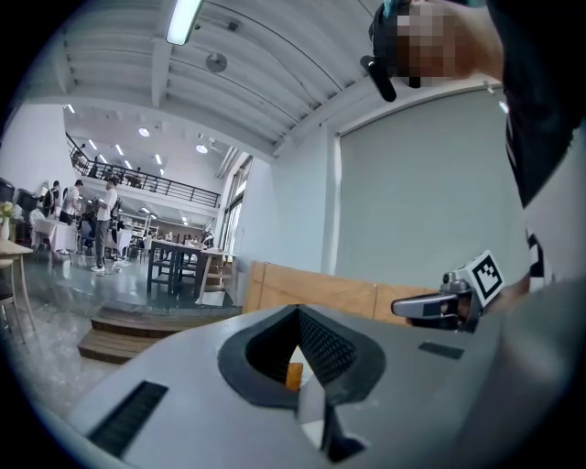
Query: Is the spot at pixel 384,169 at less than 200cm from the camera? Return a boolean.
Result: True
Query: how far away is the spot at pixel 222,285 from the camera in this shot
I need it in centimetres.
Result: Its depth is about 280.4cm.
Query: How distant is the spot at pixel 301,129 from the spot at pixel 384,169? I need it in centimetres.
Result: Roughly 121.3cm in a straight line.
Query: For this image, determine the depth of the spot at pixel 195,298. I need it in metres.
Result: Depth: 1.739m.
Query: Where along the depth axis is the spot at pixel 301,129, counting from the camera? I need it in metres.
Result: The depth is 1.565m.
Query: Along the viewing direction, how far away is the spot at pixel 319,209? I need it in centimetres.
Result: Somewhere near 121.7cm.
